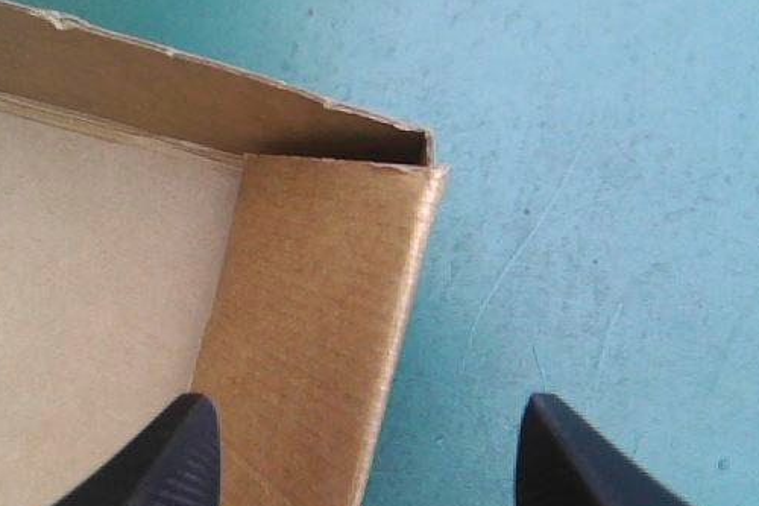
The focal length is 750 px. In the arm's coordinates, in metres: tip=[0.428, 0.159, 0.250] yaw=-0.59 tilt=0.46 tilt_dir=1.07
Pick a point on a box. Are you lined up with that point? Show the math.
Box: at (122, 224)
Where the gripper would land: (368, 411)
Error right in the image ≈ -0.099 m
Error up in the image ≈ 0.056 m
Image right, in the arm's axes = (cos(yaw), sin(yaw)) = (cos(-0.59), sin(-0.59)) = (0.831, -0.556)
Image up, in the arm's axes = (-sin(yaw), cos(yaw)) = (0.556, 0.831)
Move = error right × image right + error up × image up = -0.099 × (0.831, -0.556) + 0.056 × (0.556, 0.831) = (-0.051, 0.102) m
New position = tip + move = (0.428, 0.159) + (-0.051, 0.102) = (0.377, 0.261) m
Distance to move = √((-0.051)² + 0.102²) = 0.114 m
Lined up (within 0.02 m)? 0.114 ≥ 0.02, so no
